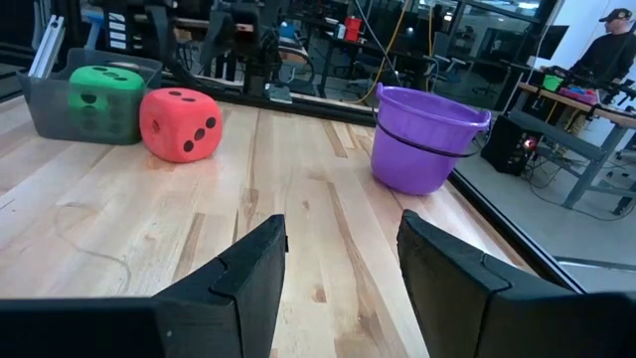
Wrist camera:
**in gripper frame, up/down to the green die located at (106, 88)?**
up by 18 mm

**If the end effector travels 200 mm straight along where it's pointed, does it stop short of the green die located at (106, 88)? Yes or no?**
yes

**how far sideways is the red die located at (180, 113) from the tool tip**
left by 178 mm

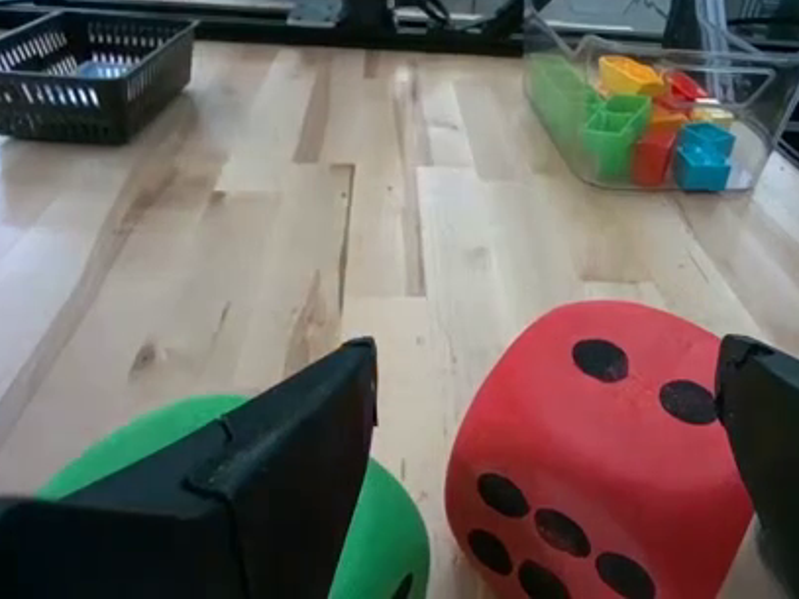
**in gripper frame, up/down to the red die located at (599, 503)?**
down by 56 mm

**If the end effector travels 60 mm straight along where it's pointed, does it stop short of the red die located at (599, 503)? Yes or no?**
no

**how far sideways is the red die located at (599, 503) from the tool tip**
right by 16 mm

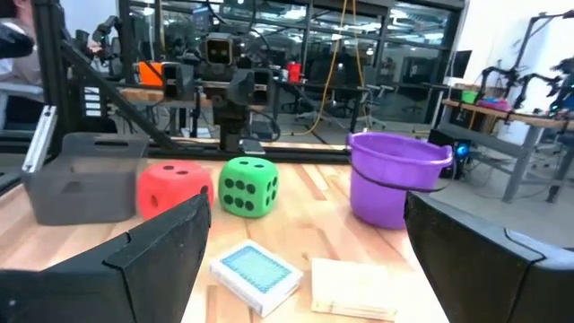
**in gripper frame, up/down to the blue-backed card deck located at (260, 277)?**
down by 182 mm

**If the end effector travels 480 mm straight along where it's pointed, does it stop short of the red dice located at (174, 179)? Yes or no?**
no

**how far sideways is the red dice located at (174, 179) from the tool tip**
left by 159 mm

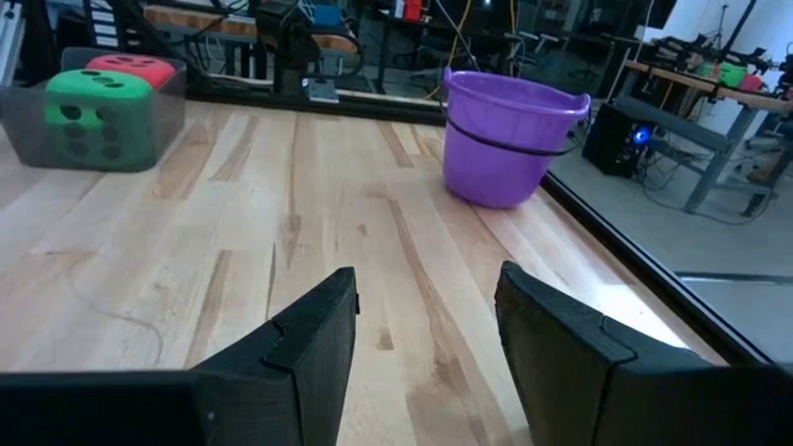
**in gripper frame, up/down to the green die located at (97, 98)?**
up by 30 mm

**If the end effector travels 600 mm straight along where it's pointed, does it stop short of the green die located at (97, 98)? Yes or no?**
no

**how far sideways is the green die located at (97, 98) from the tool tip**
left by 291 mm

